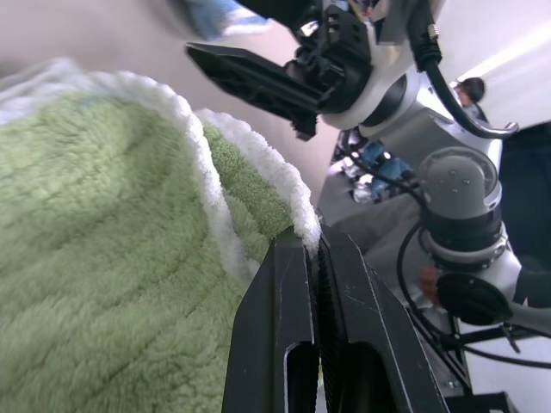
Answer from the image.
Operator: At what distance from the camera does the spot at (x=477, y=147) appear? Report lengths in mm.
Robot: About 218 millimeters from the camera.
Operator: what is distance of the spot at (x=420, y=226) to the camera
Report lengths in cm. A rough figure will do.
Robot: I'd say 32 centimeters.
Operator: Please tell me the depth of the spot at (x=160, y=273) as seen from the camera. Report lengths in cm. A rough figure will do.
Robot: 10 centimeters from the camera.
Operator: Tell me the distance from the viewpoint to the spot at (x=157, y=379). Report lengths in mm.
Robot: Its depth is about 83 millimeters.
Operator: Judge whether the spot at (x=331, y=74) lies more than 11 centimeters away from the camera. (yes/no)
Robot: yes
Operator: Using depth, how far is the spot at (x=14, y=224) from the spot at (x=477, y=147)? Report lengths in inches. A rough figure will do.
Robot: I get 10 inches.
